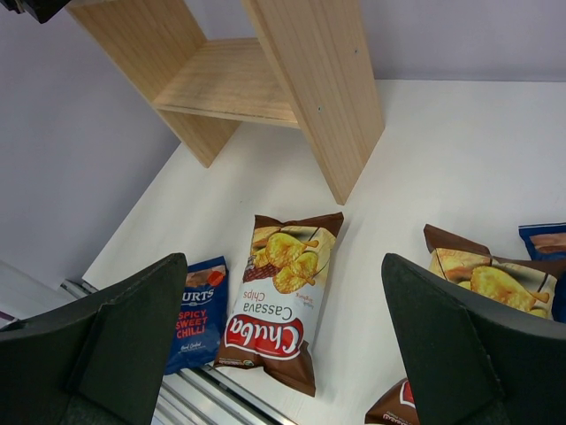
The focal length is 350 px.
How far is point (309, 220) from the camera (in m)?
0.598
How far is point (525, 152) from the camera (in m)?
0.571
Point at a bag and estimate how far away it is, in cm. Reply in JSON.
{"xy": [201, 322], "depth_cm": 60.3}
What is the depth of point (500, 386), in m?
0.068
